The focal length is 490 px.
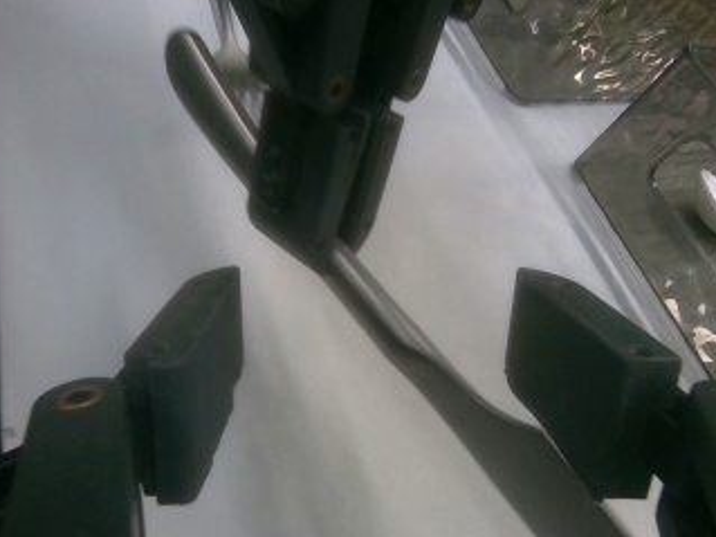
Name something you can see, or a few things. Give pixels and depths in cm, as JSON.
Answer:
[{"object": "blade", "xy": [485, 432], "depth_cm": 9.2}]

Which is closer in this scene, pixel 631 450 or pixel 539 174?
pixel 631 450

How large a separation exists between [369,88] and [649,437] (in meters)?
0.086

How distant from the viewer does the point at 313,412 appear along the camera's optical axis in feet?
0.545

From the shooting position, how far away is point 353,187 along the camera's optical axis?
120 millimetres

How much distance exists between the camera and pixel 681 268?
23.0 cm

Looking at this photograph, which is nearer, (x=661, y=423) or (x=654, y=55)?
(x=661, y=423)

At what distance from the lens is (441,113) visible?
0.875ft

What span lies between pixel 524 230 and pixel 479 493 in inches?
4.95

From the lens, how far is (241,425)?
0.156m

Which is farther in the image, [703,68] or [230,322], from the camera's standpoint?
[703,68]

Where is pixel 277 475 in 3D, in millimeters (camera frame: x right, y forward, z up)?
(-26, 153, -65)

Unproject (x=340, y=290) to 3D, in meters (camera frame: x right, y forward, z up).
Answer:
(-0.005, 0.126, -0.006)

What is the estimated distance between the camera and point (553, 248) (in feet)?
0.793

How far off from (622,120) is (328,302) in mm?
175

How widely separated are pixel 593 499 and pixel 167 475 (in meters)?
0.065

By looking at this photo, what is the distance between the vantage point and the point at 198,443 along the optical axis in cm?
7.0

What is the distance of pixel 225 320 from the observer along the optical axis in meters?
0.086
